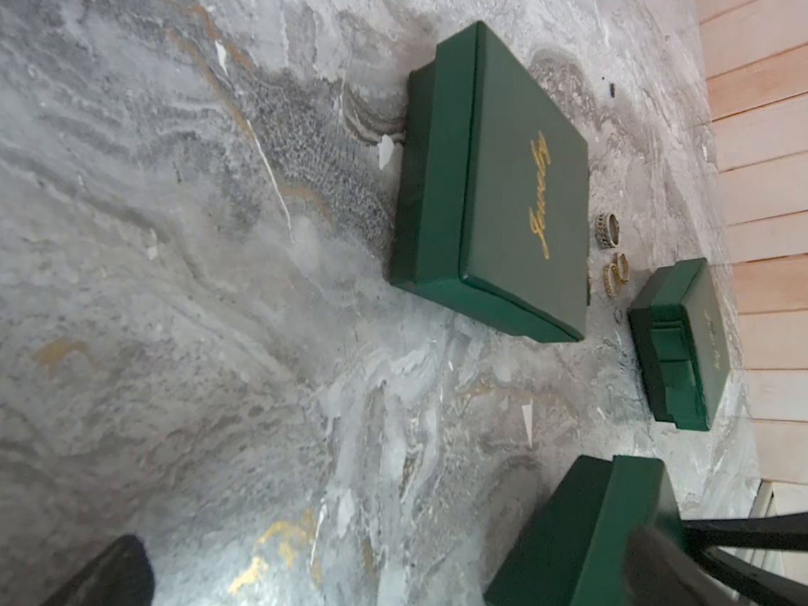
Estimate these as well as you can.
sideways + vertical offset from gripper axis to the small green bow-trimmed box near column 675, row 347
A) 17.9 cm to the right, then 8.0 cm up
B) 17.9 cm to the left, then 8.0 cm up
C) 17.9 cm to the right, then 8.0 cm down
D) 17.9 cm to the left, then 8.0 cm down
C
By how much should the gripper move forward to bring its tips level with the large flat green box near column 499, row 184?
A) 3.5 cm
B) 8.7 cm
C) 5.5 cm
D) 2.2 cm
B
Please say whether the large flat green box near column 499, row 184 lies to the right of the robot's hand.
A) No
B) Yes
B
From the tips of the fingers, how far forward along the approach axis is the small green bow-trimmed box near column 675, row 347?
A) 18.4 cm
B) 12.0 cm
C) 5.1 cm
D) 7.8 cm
A
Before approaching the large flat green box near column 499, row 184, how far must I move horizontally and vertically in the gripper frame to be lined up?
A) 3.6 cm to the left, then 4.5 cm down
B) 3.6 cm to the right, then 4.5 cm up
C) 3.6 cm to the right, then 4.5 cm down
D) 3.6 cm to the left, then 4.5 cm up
B
